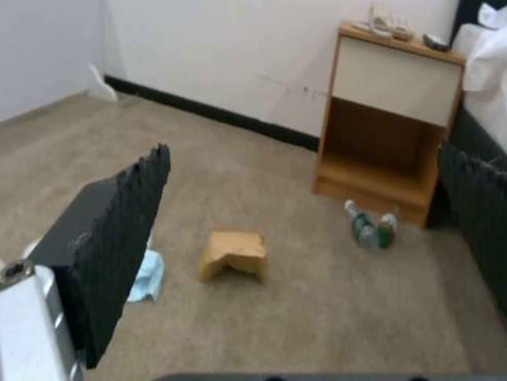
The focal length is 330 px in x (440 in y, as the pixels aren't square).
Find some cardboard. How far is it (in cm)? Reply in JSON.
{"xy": [233, 253], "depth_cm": 74.0}
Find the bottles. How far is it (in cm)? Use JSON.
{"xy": [371, 228], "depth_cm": 95.5}
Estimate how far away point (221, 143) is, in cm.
133.3
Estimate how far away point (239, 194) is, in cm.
107.5
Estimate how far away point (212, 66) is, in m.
1.454
